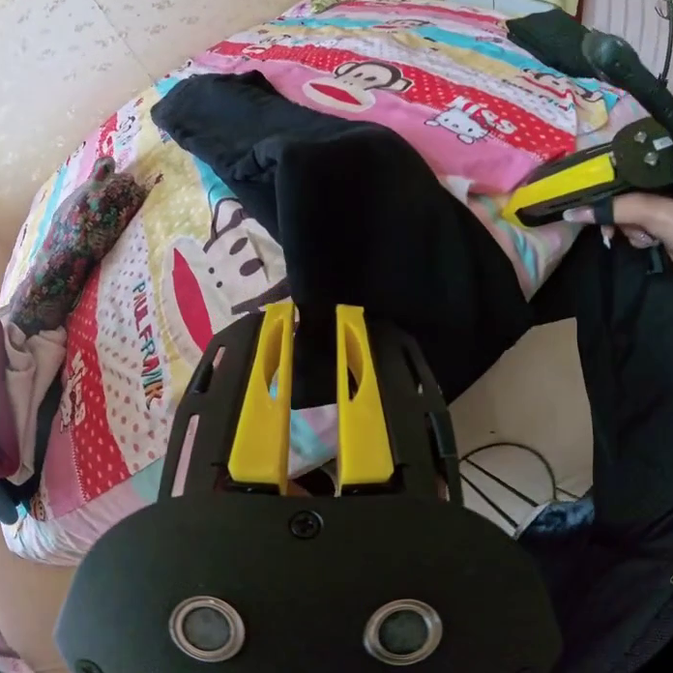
**Question:** Tell me the distance between the surface at (213, 303) and the surface at (365, 362). Report lengths in mm. No need to be exact.
**Answer:** 213

**Question:** Please tell me whether the surface at (365, 362) or the surface at (213, 303) is farther from the camera.
**Answer:** surface at (213, 303)

**Question:** At what distance from the camera does the surface at (508, 121) appear? Report lengths in mm. No need to be exact.
**Answer:** 252

**Question:** please estimate depth for the surface at (237, 342)
Report lengths in mm. No need to be exact.
**Answer:** 96

**Question:** Checking: how far is the surface at (117, 123) from my camera right now? Report lengths in mm. No need to be exact.
**Answer:** 696

**Question:** Depth to the surface at (173, 304), please. Report lengths in mm. No need to be exact.
**Answer:** 266

